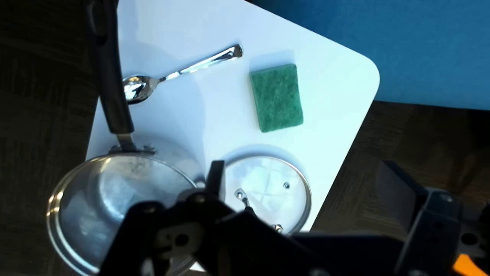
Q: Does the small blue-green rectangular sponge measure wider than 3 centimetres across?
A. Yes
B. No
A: A. Yes
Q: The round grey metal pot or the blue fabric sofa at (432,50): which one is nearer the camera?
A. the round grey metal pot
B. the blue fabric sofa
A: A. the round grey metal pot
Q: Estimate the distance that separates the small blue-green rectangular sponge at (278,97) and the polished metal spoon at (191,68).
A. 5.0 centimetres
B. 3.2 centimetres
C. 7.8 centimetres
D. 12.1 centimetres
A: D. 12.1 centimetres
